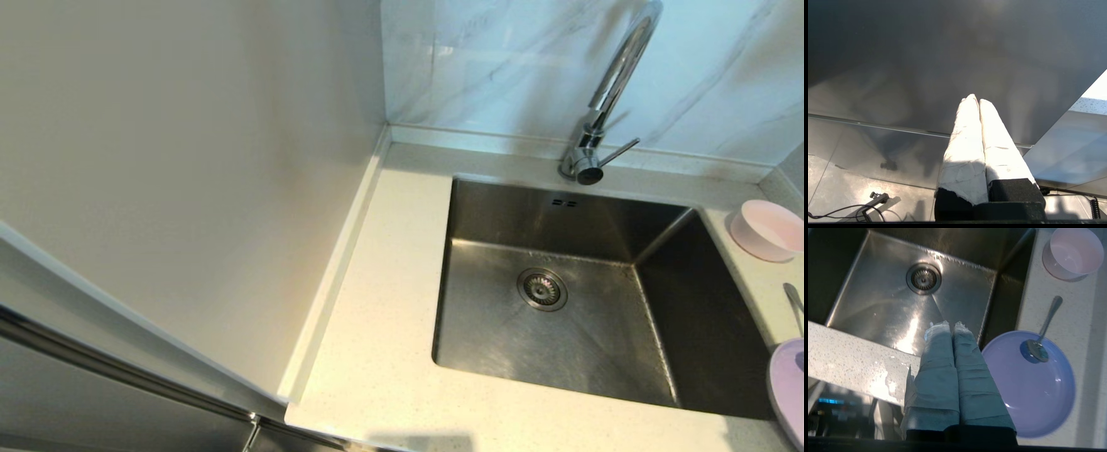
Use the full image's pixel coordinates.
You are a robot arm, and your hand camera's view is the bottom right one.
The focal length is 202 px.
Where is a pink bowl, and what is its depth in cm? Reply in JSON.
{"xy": [1072, 253], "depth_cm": 45.7}
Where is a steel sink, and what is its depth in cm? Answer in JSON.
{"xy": [880, 306], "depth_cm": 64.5}
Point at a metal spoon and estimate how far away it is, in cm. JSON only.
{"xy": [1038, 350], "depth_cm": 38.5}
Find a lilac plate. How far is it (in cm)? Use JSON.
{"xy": [1029, 384], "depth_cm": 39.1}
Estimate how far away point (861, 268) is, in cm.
66.9
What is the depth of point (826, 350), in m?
0.38
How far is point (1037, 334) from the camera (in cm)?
38.9
